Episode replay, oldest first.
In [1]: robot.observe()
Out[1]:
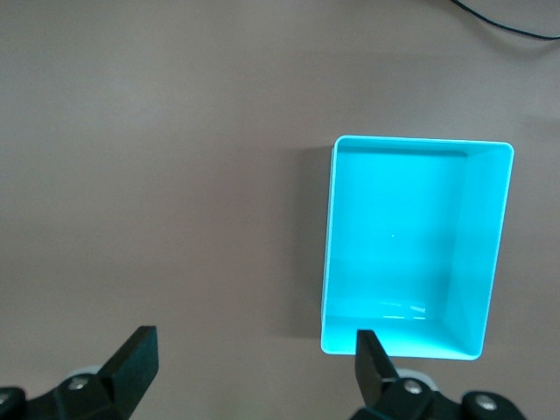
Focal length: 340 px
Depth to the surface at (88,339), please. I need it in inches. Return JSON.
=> {"value_in": 24.2}
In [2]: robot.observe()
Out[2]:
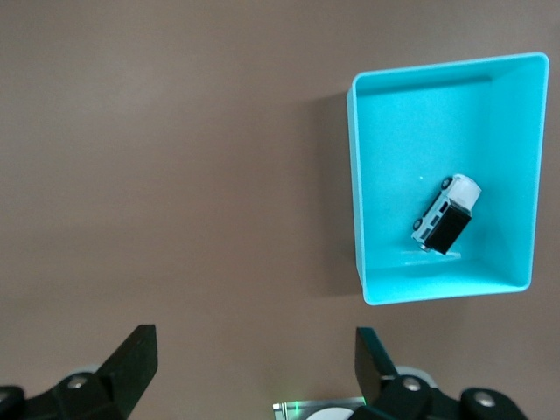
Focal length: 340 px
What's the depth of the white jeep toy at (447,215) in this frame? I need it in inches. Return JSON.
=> {"value_in": 20.1}
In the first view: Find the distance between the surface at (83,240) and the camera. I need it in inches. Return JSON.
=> {"value_in": 23.0}
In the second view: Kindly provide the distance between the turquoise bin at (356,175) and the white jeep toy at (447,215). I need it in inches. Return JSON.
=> {"value_in": 6.5}
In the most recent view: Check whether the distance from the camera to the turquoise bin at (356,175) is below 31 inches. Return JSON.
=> {"value": true}
